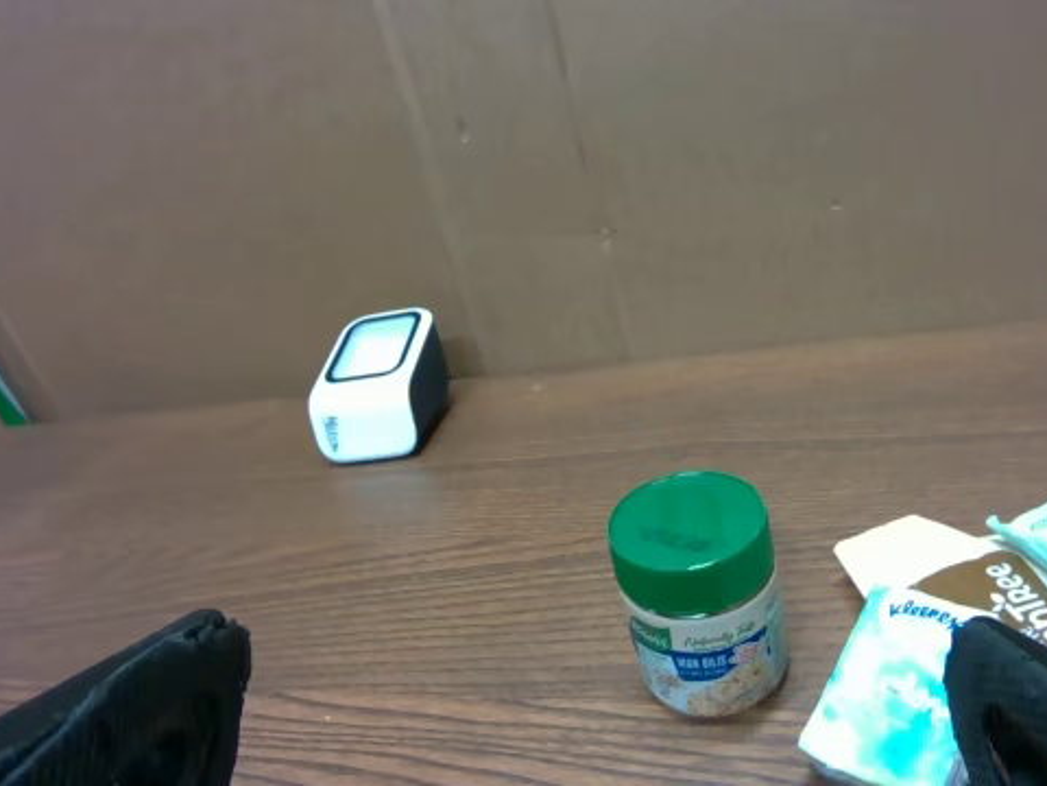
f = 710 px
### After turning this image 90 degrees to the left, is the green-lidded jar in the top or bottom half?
top

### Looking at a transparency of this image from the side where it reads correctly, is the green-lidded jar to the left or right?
right

